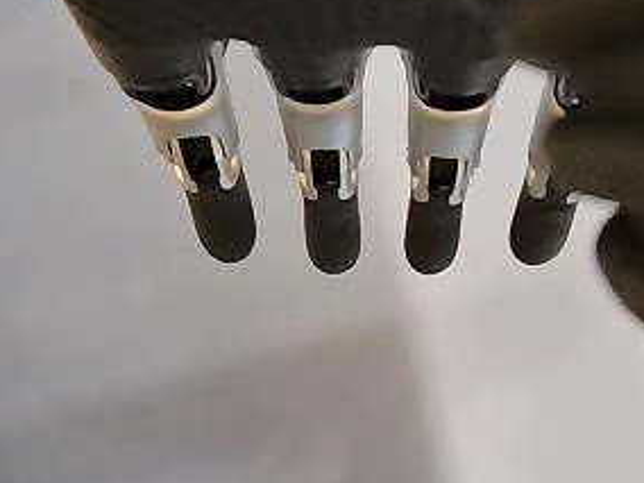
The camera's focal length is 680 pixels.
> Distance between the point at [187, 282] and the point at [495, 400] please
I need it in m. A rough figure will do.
0.27 m or so.
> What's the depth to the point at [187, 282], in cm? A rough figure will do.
Estimated at 58 cm.
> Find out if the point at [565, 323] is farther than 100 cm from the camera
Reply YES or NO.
NO
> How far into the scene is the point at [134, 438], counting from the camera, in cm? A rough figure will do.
That's 53 cm.
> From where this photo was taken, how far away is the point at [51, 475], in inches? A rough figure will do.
Depth: 21 in.
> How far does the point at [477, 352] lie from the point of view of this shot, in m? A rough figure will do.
0.56 m.
